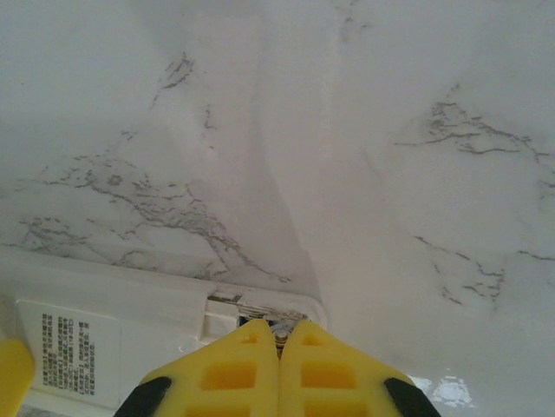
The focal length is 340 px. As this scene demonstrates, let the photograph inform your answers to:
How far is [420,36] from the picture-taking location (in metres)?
0.097

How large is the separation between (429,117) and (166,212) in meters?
0.090

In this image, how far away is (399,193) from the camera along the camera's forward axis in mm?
102

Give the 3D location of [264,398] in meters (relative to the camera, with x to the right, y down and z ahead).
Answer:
(-0.002, 0.031, 0.057)

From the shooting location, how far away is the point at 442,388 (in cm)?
10.3

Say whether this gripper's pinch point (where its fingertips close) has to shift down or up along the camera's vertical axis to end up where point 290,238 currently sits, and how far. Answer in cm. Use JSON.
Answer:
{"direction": "up", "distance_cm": 2.7}

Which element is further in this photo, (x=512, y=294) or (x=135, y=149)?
(x=135, y=149)

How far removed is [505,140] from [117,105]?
12.5 centimetres

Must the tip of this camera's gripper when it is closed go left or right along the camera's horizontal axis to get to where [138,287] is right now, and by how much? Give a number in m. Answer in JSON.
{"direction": "left", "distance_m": 0.045}

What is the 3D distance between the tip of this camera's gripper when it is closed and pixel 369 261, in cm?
3.7

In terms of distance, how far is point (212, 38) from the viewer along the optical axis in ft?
0.364

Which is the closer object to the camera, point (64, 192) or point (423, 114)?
point (423, 114)

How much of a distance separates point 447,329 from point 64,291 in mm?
122

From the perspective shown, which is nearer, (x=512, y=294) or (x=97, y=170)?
(x=512, y=294)

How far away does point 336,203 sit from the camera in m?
0.106

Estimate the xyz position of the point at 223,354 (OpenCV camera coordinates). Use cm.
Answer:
(-1.2, 3.1, 7.3)

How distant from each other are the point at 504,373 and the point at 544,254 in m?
0.037

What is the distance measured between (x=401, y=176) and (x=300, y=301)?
4.9 centimetres

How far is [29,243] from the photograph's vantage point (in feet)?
0.440

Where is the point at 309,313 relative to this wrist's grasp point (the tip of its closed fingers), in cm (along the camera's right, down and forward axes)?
(0.9, -0.5, 1.2)

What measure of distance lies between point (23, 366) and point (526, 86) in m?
0.175

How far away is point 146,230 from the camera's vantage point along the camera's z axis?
122 mm

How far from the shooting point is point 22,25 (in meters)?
0.127

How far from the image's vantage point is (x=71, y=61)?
0.405ft

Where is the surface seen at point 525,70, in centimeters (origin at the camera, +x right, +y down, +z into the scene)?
(6.7, -3.8, 9.2)
